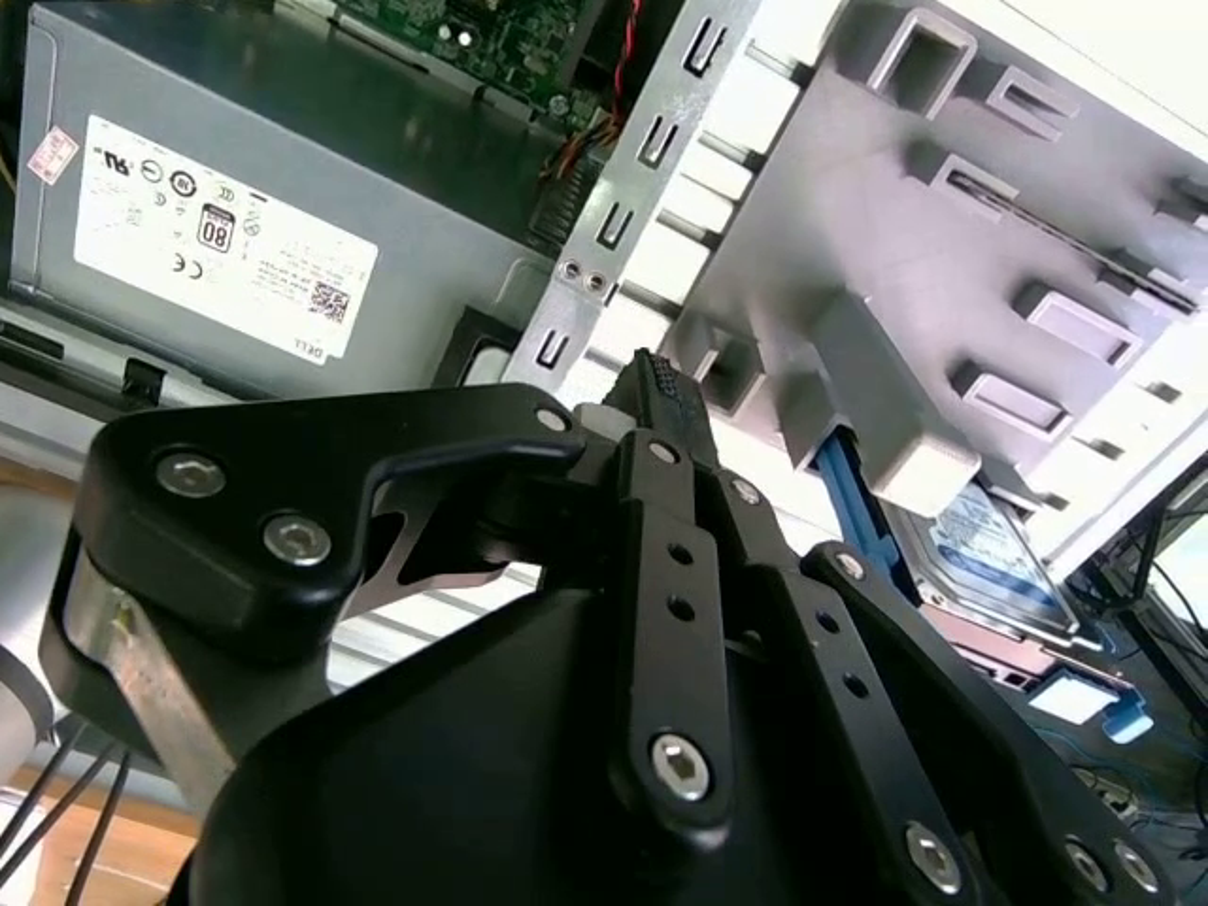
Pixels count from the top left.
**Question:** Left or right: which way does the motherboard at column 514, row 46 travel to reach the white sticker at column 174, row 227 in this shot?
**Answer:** left

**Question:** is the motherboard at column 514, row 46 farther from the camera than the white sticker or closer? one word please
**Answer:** farther

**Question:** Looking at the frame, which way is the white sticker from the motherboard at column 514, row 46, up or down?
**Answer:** down

